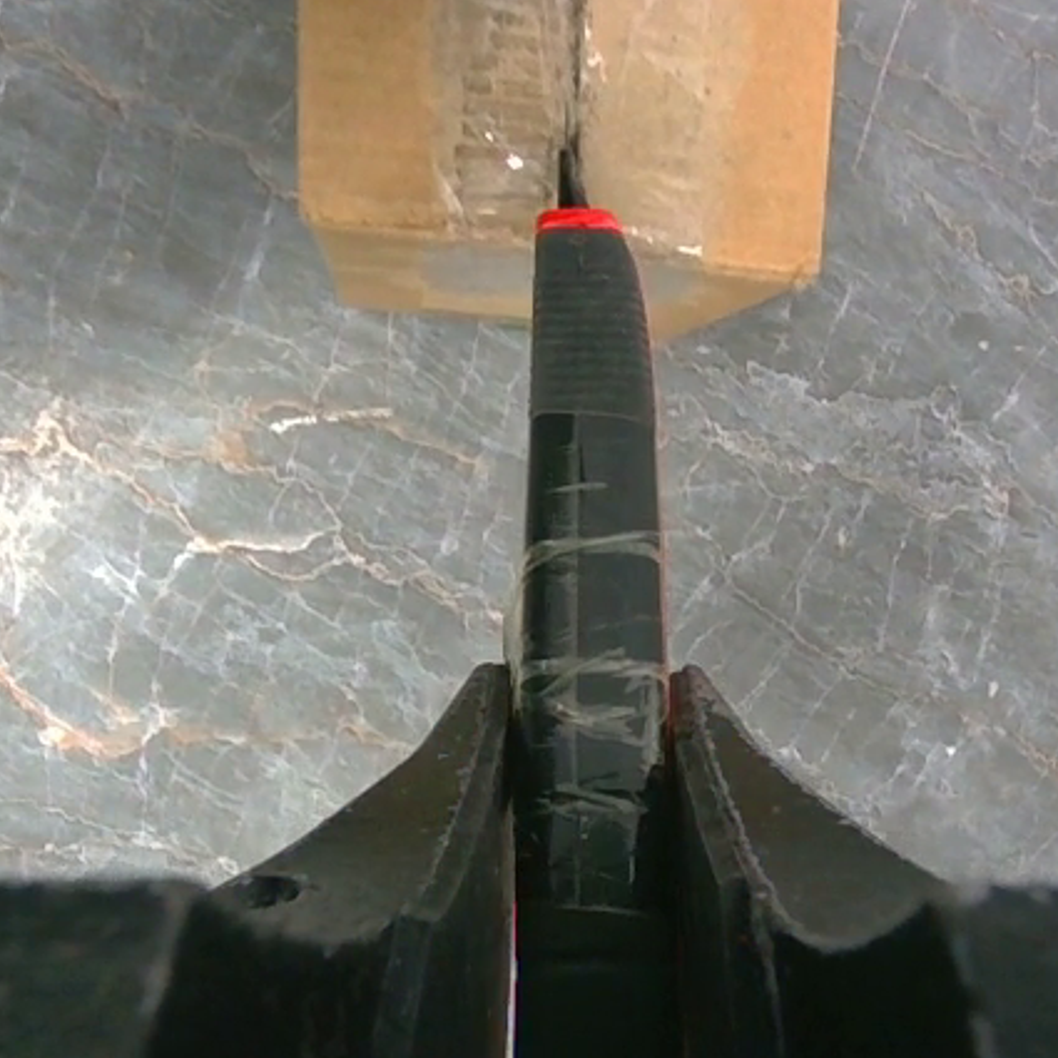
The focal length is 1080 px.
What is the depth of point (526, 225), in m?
0.19
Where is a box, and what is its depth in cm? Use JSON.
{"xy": [454, 65], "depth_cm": 18.3}
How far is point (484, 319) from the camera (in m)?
0.30
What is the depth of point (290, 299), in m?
0.29
